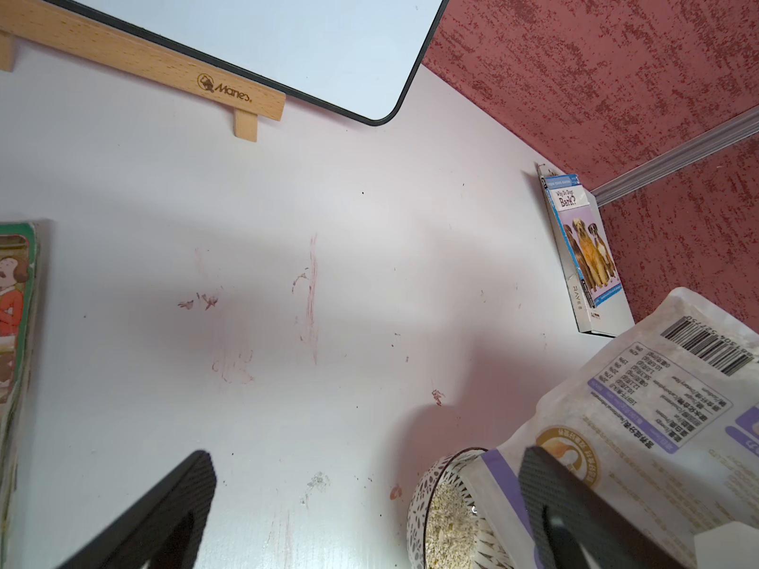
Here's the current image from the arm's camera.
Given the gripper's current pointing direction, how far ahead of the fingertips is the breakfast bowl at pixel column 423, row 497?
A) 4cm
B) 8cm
B
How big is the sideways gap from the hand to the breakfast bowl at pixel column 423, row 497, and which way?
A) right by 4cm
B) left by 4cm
A
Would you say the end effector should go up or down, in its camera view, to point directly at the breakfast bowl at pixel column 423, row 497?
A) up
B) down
B
